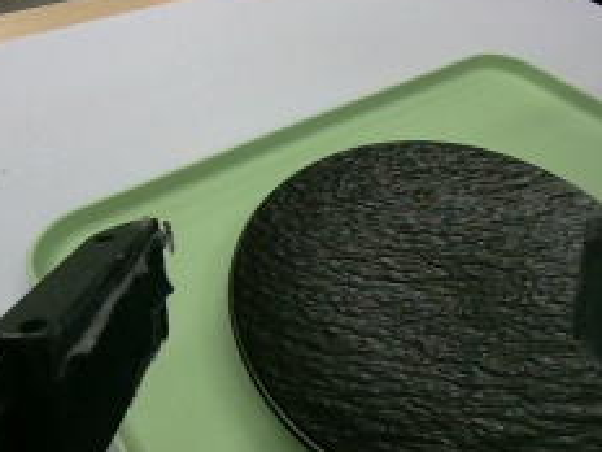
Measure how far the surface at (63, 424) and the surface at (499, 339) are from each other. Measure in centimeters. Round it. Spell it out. Twenty-two centimetres.
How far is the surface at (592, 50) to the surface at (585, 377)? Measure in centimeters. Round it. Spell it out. Thirty-six centimetres.
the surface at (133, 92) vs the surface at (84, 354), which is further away The surface at (133, 92).
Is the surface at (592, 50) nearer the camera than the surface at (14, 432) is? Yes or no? No.
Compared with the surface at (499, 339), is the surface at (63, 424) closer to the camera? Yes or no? Yes.
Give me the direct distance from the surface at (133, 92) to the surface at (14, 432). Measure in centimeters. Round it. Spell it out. Thirty-seven centimetres.
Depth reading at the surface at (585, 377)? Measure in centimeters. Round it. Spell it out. Twenty-three centimetres.
